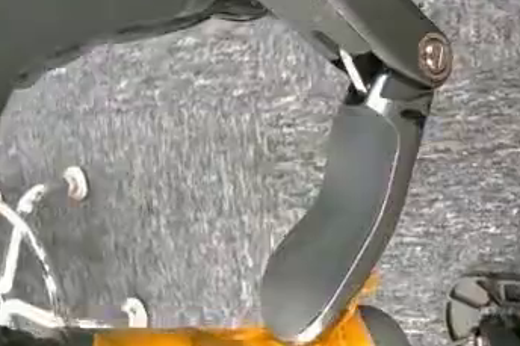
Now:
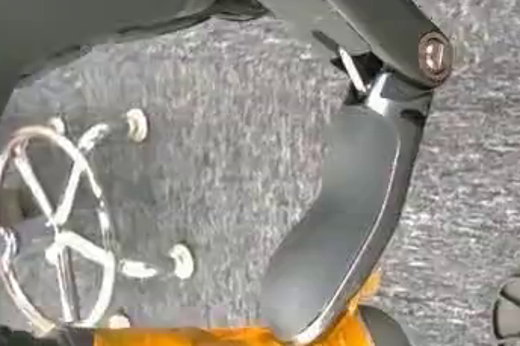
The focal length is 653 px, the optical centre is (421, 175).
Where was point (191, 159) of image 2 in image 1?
[134, 210]
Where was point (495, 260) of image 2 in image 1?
[441, 265]
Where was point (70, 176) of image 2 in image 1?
[10, 241]
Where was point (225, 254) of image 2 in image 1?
[179, 301]
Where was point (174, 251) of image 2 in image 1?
[127, 305]
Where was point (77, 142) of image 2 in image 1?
[16, 207]
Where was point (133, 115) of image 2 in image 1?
[71, 173]
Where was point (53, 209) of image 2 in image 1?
out of view
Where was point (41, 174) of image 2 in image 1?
out of view
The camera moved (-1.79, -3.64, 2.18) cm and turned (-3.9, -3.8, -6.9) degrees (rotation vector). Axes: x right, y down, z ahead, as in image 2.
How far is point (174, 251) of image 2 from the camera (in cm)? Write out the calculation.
Same point in image 1: (127, 305)
Lens distortion: small
Corrected for the turn = (127, 305) rotated by (3.9, 3.8, 6.9) degrees = (170, 224)
Shift in y = 224 - 251 = -27 px
Pixels from centre = 224 - 175 = 49 px
Depth = (focal length * move down - pixels from centre * move ahead) / shift = (653 * (-3.64) - 49 * 2.18) / (-27) = (-2376.92 - 106.82) / (-27) = -2483.74 / (-27) = 92.0 cm
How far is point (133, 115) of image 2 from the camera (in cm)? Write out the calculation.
Same point in image 1: (71, 173)
Lens distortion: small
Corrected for the turn = (71, 173) rotated by (3.9, 3.8, 6.9) degrees = (129, 91)
Shift in y = 91 - 115 = -24 px
Pixels from centre = 91 - 175 = -84 px
Depth = (focal length * move down - pixels from centre * move ahead) / shift = (653 * (-3.64) - (-84) * 2.18) / (-24) = (-2376.92 - (-183.12)) / (-24) = -2193.8 / (-24) = 91.4 cm
